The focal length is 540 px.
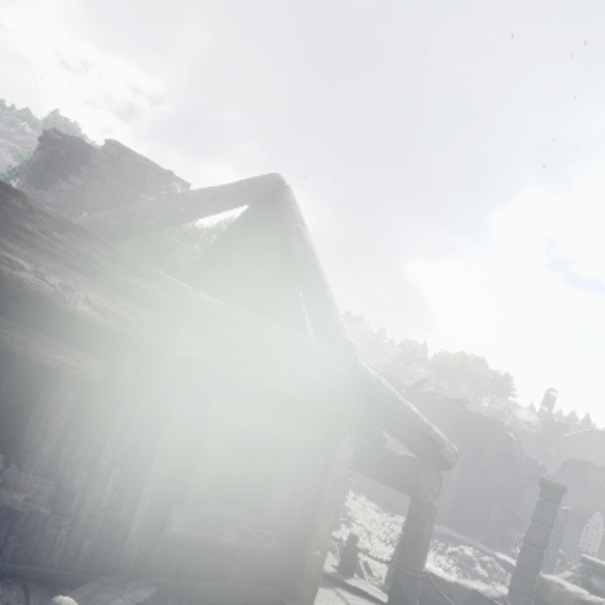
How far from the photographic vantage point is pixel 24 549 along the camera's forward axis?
16.9ft

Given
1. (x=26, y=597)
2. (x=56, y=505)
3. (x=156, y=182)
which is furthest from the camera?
(x=156, y=182)

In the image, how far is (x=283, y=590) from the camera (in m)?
6.33

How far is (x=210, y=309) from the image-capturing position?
6006 millimetres

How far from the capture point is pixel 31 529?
17.0 feet

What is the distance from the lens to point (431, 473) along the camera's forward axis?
7.82m

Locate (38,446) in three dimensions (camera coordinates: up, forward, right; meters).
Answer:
(-1.30, 5.22, -2.26)

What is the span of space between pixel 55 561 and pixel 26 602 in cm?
49

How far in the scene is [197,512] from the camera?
18.9 feet

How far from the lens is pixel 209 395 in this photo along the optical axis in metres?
6.00

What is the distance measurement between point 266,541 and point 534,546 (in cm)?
760

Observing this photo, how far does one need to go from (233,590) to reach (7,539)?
7.44 ft

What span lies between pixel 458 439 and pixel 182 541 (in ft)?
100

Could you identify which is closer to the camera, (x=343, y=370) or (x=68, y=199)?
(x=343, y=370)

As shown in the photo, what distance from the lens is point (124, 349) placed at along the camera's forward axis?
5631 mm

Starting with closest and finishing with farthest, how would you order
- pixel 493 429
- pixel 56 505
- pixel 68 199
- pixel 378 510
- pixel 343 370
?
pixel 56 505 < pixel 343 370 < pixel 378 510 < pixel 68 199 < pixel 493 429

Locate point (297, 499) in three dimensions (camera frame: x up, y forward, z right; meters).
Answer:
(-2.36, 6.46, -0.02)

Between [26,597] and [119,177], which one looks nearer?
[26,597]

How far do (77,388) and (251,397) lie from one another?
174 centimetres

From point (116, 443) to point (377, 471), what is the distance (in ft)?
14.3

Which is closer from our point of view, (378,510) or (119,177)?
(378,510)

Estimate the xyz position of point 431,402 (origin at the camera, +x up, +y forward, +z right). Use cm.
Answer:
(-627, 3236, 807)

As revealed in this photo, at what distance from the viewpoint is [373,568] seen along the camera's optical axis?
14204 millimetres
